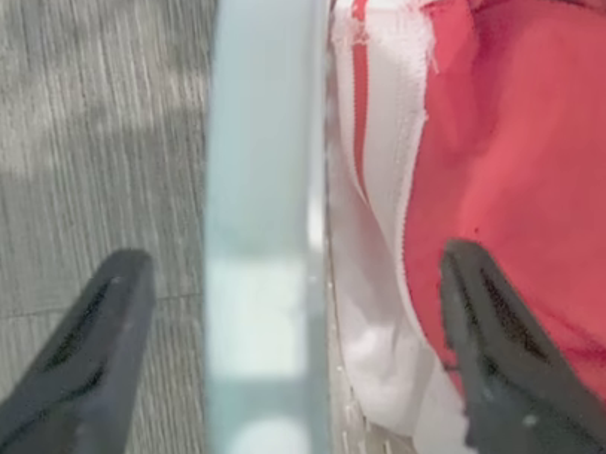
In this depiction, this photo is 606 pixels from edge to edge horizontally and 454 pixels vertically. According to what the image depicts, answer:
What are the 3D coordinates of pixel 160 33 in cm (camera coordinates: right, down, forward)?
(-4.5, -6.1, 22.8)

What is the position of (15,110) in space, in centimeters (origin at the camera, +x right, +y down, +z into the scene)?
(-9.0, -3.7, 23.0)

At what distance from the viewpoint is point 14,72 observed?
0.747 ft

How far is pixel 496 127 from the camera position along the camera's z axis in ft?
0.572

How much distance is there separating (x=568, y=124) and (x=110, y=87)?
5.43 inches

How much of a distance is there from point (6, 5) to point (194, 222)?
3.53 inches

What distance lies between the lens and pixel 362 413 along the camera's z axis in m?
0.207

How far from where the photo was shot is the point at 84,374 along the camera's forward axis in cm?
8.2

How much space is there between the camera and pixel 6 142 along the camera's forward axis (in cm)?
23.1

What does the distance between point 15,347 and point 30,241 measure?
3.6 cm

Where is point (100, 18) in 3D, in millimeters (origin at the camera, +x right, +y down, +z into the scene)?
(-63, -65, 226)

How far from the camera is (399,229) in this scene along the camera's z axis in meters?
0.170

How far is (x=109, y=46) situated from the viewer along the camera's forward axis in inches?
8.96

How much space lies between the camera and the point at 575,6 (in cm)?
17.8

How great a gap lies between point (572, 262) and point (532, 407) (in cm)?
11.2

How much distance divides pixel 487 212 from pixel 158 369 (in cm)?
12.8

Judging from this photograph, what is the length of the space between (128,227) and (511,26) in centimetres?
13.3

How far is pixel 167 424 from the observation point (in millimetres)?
251
